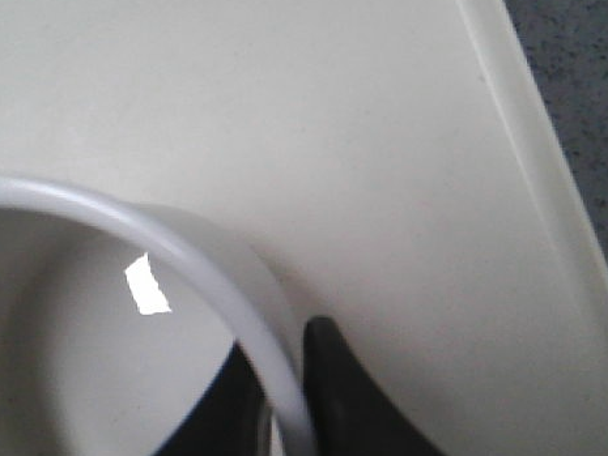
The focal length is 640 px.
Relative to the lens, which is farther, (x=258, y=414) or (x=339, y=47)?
(x=339, y=47)

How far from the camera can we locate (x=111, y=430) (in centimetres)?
16.9

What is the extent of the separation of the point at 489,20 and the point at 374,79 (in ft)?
0.14

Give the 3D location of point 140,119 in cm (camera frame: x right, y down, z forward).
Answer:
(-5.4, -3.6, 20.9)

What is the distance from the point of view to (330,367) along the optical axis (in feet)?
0.31

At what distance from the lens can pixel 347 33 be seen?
0.701ft

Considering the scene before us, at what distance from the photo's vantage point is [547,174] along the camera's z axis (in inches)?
8.11

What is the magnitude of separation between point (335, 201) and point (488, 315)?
6.0 centimetres

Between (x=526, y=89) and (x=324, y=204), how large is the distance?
0.240ft

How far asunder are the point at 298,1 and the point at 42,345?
5.28 inches

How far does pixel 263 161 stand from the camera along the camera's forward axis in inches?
8.24

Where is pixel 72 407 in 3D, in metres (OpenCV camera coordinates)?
(-0.060, 0.046, 0.167)

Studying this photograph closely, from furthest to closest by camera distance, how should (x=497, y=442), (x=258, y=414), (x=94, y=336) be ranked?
(x=497, y=442) → (x=94, y=336) → (x=258, y=414)

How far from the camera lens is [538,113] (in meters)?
0.20

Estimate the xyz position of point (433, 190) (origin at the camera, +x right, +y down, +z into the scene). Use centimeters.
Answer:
(4.2, -1.2, 21.0)

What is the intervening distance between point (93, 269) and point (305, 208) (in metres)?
0.07

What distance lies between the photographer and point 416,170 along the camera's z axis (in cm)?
21.0

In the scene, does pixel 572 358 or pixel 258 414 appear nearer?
pixel 258 414

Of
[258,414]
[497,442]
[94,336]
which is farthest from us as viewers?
[497,442]

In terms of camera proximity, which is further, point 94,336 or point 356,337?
point 356,337

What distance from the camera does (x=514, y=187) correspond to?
210 mm

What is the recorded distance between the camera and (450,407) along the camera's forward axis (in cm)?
20.4

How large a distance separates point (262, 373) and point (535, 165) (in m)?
0.15
